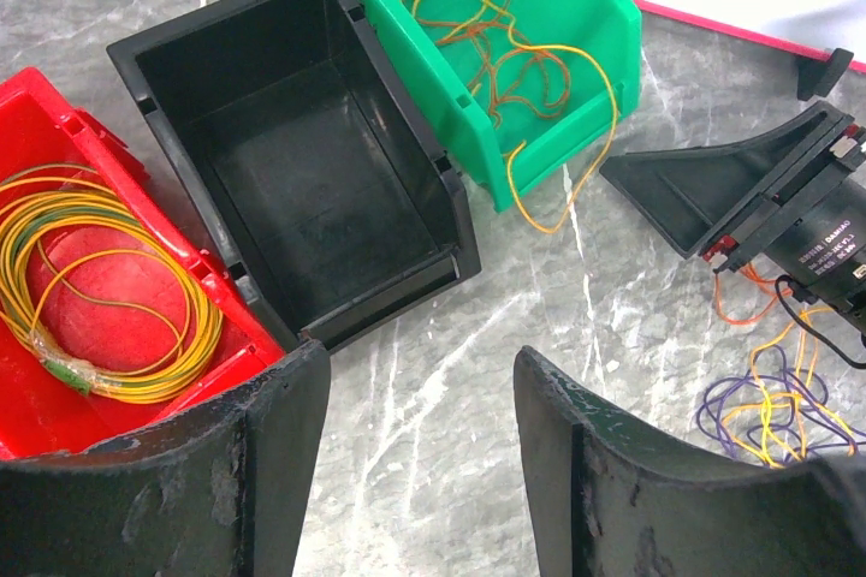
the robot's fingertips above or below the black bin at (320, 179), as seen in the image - below
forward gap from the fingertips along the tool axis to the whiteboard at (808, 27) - 29.4 centimeters
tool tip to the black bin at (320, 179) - 21.2 centimeters
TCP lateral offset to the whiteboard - 26.2 centimeters to the right
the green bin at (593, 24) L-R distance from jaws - 9.4 centimeters to the right
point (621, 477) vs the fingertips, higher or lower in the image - lower
